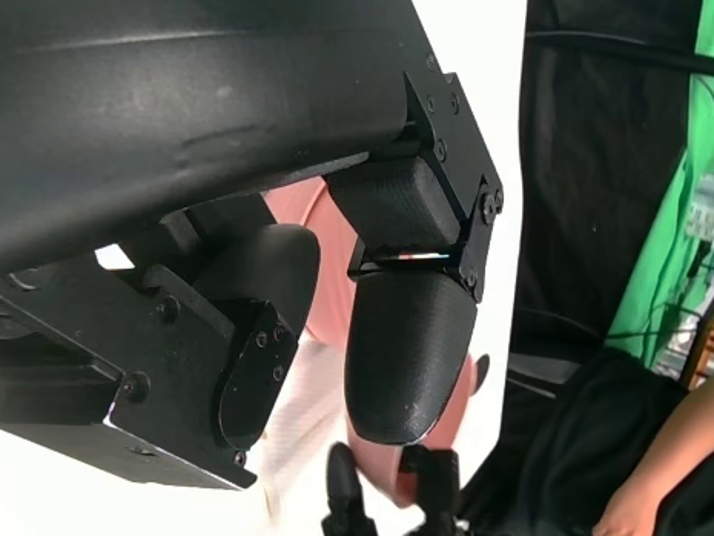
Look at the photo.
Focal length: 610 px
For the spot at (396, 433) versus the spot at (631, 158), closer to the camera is the spot at (396, 433).
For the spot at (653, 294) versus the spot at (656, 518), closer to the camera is the spot at (656, 518).
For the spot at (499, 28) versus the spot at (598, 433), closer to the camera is the spot at (499, 28).
